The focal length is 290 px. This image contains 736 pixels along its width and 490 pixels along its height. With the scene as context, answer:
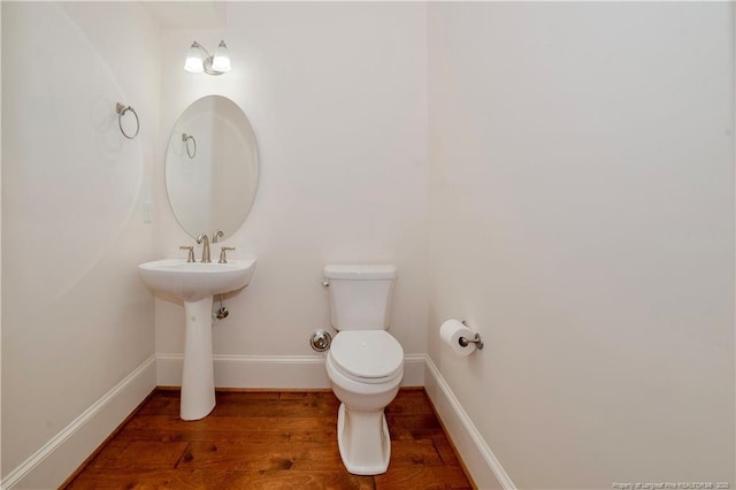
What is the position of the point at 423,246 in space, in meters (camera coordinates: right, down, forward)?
(0.34, 0.01, 1.80)

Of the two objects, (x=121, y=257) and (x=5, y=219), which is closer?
(x=5, y=219)

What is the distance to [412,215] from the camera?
178 cm

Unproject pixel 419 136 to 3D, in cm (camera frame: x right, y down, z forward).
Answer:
(31, -66, 177)

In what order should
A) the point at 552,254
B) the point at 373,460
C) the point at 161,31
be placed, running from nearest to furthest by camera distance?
the point at 552,254
the point at 373,460
the point at 161,31

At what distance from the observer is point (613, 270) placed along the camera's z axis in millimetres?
602

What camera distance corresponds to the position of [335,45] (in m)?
1.74

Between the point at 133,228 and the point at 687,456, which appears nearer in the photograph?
the point at 687,456

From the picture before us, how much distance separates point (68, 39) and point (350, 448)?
1981 millimetres

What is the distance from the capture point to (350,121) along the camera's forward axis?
1.75 m

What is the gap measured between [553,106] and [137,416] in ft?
7.34

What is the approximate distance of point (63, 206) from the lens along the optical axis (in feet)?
3.71

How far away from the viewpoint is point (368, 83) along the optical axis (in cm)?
175

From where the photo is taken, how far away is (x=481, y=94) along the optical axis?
116cm

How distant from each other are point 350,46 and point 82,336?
1.97 m

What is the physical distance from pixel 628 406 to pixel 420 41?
195 cm

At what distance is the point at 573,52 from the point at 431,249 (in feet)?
3.76

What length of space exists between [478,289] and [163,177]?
1832 millimetres

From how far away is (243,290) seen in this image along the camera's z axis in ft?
5.78

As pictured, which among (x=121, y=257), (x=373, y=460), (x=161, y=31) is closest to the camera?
(x=373, y=460)

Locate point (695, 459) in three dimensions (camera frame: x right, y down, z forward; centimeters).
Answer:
(54, 35, 48)

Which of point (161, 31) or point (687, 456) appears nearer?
point (687, 456)

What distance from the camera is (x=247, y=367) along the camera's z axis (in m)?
1.78
